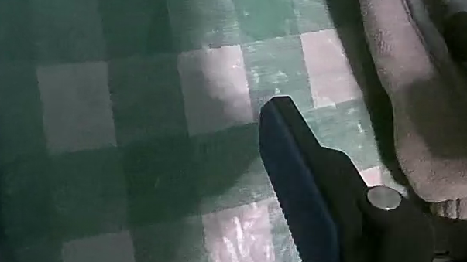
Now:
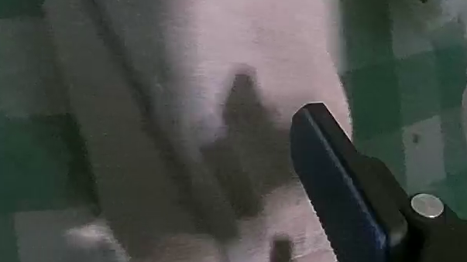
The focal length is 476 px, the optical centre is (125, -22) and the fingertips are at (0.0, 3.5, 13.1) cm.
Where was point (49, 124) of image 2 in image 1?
[350, 106]
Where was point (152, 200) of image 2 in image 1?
[449, 143]
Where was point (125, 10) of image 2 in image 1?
[428, 17]
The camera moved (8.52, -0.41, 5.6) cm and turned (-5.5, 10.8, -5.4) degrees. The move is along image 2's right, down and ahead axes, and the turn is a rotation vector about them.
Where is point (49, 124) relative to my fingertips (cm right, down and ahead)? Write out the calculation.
In image 1: (350, 106)
Lens distortion: too large to triangulate
Depth by eye: about 16.0 cm
Right of the camera: about -2.7 cm
Down from the camera: about 5.1 cm
From the fingertips = (right, down, depth) - fingertips = (-2.7, 5.1, 16.0) - (0.0, 3.5, 13.1) = (-2.7, 1.6, 2.9) cm
Is that point where the fingertips would close? no
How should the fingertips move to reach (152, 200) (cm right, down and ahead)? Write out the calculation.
In image 1: (449, 143)
Lens distortion: too large to triangulate
Depth by eye: about 12.5 cm
Right of the camera: about 0.8 cm
Down from the camera: about 6.3 cm
From the fingertips = (right, down, depth) - fingertips = (0.8, 6.3, 12.5) - (0.0, 3.5, 13.1) = (0.8, 2.8, -0.6) cm
Is that point where the fingertips would close? no
